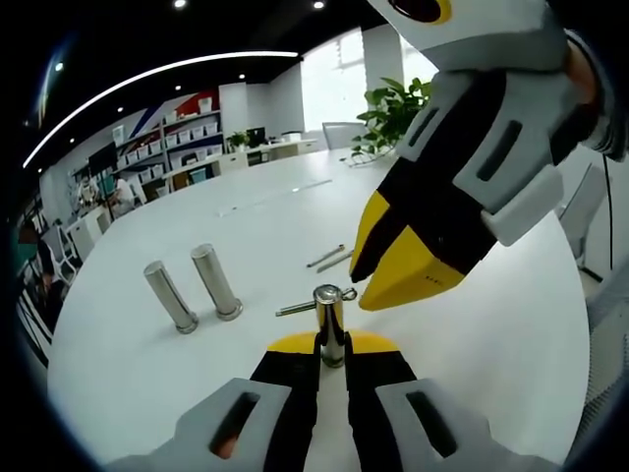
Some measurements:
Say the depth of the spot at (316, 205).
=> 37.5 cm
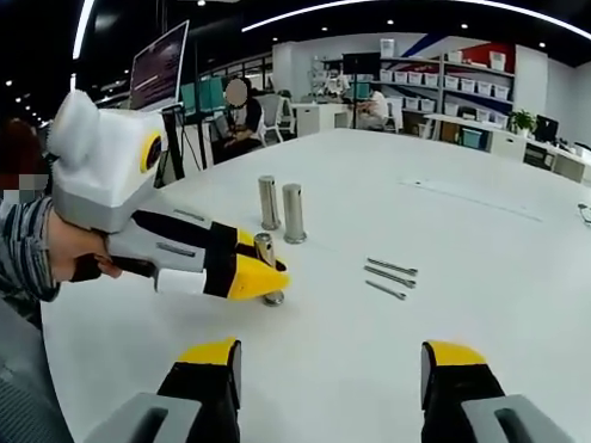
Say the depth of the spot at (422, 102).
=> 412.3 cm
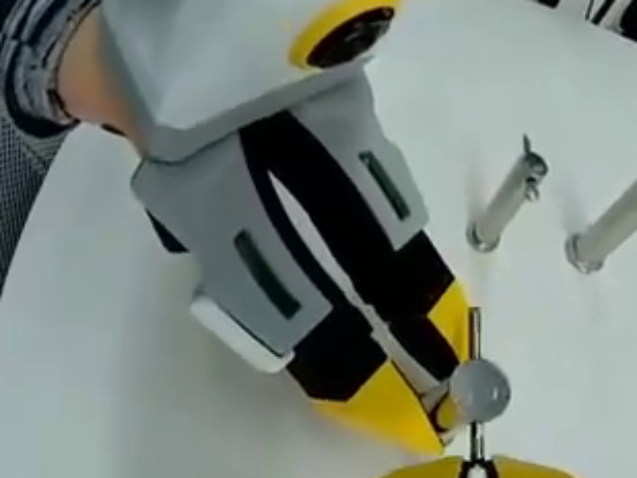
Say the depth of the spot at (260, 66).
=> 8.2 cm
